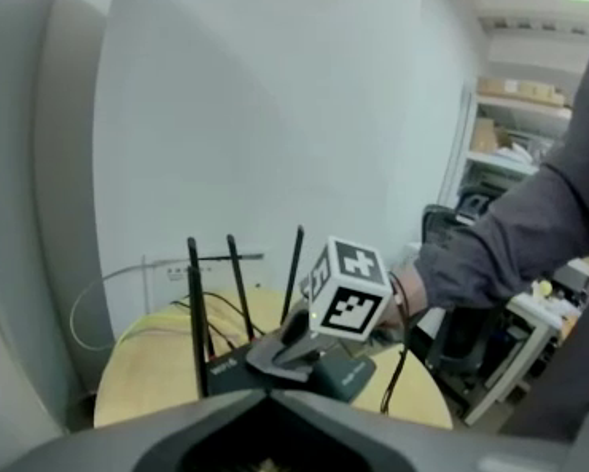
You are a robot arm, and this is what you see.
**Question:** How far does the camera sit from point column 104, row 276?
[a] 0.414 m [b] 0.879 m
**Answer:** a

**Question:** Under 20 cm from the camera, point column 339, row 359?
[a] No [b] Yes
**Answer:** a

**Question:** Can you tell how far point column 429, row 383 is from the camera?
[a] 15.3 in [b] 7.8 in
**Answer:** a

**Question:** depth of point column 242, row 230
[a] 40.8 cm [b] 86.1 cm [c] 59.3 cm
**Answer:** c

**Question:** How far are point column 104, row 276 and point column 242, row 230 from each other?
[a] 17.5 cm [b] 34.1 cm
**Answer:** b

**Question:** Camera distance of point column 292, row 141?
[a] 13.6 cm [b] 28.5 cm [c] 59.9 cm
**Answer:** c

